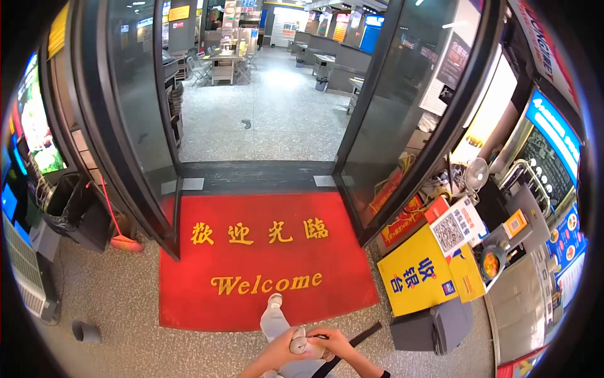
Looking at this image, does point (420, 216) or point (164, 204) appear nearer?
point (420, 216)

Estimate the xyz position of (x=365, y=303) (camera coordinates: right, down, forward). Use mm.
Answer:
(578, 964, 1364)

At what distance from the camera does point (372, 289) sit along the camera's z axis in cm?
144.8

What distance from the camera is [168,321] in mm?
950

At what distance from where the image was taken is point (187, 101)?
122.94 inches

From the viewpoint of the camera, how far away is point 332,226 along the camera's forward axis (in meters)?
1.778

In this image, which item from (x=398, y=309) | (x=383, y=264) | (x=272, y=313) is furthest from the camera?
(x=383, y=264)

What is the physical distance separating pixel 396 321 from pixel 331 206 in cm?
130.8

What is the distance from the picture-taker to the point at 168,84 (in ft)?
5.153

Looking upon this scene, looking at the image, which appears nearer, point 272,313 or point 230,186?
point 272,313

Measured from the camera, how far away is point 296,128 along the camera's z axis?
2.857 m

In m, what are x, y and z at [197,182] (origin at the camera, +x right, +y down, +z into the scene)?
(-1.005, -0.071, 1.781)

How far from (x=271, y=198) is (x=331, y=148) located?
1.229 meters

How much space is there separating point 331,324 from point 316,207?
1120 mm

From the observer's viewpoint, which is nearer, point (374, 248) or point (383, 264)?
point (383, 264)

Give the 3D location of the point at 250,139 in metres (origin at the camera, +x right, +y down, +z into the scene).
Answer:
(-0.608, -0.654, 2.421)

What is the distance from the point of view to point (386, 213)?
4.251ft

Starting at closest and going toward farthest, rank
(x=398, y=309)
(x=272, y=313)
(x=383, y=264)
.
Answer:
(x=272, y=313) < (x=398, y=309) < (x=383, y=264)

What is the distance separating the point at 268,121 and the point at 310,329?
290.0 centimetres

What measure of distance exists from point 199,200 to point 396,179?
5.852ft

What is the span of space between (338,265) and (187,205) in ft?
4.851

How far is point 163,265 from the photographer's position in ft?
3.921

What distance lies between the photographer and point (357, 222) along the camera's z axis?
1768 millimetres
